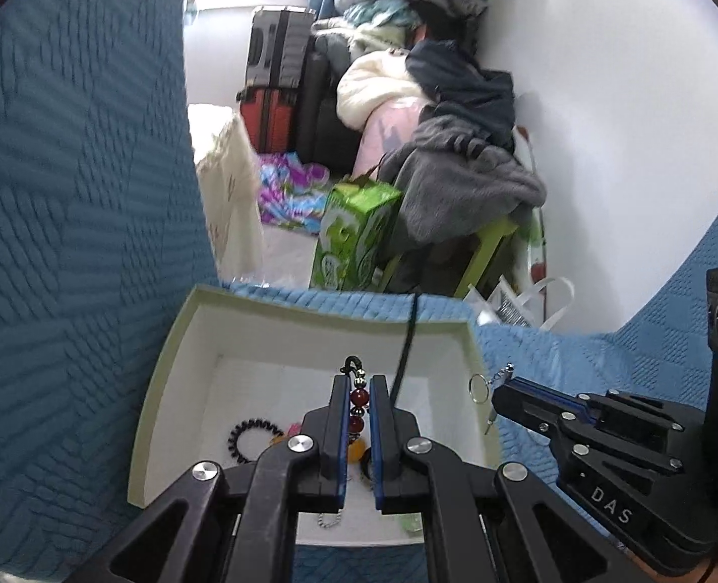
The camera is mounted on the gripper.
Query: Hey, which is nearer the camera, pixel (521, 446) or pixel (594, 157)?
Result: pixel (521, 446)
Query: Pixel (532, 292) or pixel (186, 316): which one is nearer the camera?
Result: pixel (186, 316)
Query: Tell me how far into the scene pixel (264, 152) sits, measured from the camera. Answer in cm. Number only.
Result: 132.2
